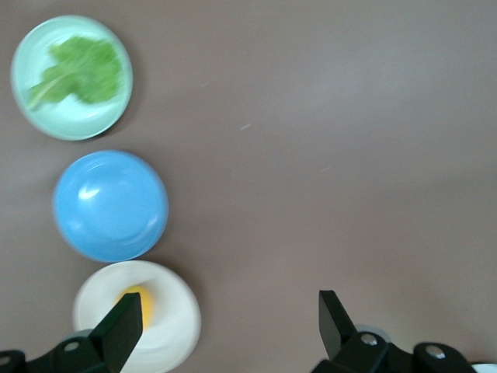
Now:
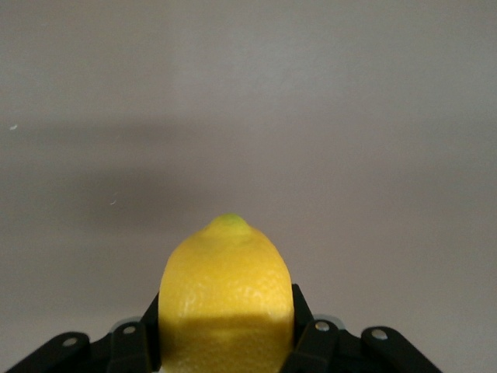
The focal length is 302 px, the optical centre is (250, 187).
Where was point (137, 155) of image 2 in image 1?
[341, 123]
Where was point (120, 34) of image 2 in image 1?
[315, 33]
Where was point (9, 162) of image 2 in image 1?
[247, 154]
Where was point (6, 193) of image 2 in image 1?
[247, 180]
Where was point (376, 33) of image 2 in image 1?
out of view
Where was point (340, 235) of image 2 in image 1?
out of view
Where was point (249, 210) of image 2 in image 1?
[445, 147]
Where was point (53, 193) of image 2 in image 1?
[281, 171]
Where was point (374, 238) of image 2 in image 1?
out of view
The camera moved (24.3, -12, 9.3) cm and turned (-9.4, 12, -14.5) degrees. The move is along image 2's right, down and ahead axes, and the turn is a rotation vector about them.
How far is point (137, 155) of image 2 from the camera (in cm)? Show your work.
In image 1: (341, 123)
Lens distortion: small
With the camera's turn undone = (341, 123) rotated by (9.4, -12, 14.5) degrees = (297, 91)
Parallax in x = 297 - 137 = 160 px
Pixels from centre = 297 - 250 = 47 px
Depth = (focal length × move right - pixels from centre × move ahead) / parallax = (302 × 24.3 - 47 × 9.3) / 160 = (7338.6 - 437.1) / 160 = 6901.5 / 160 = 43.1 cm
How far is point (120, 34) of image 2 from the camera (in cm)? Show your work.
In image 1: (315, 33)
Lens distortion: small
With the camera's turn undone = (315, 33) rotated by (9.4, -12, 14.5) degrees = (299, -12)
Parallax in x = 299 - 120 = 179 px
Pixels from centre = 299 - 250 = 49 px
Depth = (focal length × move right - pixels from centre × move ahead) / parallax = (302 × 24.3 - 49 × 9.3) / 179 = (7338.6 - 455.7) / 179 = 6882.9 / 179 = 38.5 cm
